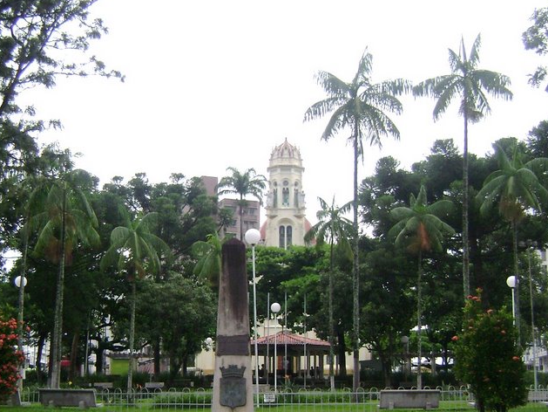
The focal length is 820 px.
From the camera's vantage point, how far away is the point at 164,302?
153 ft

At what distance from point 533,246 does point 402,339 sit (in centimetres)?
1205

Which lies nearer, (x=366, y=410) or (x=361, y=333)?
(x=366, y=410)

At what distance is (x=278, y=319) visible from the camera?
6323cm

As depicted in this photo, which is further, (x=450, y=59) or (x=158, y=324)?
(x=158, y=324)

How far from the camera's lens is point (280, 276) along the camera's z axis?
6494 cm

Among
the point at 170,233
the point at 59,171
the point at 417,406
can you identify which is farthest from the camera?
the point at 170,233

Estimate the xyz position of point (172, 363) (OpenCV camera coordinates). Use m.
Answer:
(-6.44, 9.94, 51.40)

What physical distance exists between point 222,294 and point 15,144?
410 inches

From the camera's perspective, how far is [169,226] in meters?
58.3

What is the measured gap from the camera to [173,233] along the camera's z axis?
192 feet

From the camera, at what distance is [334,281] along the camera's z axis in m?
49.8

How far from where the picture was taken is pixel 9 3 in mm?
22571

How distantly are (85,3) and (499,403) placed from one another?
15.8m

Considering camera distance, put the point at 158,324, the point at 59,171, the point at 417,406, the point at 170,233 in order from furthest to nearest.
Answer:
the point at 170,233
the point at 158,324
the point at 59,171
the point at 417,406

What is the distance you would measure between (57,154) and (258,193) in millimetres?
29842

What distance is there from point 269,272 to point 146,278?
16.6 m

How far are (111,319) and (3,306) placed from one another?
119 feet

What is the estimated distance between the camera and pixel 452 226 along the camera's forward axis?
4705cm

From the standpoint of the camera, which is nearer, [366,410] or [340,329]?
[366,410]

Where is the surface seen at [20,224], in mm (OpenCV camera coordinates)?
(-12925, 969, 42041)

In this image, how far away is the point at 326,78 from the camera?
3711cm

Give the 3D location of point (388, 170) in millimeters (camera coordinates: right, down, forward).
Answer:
(6665, -2053, 47679)
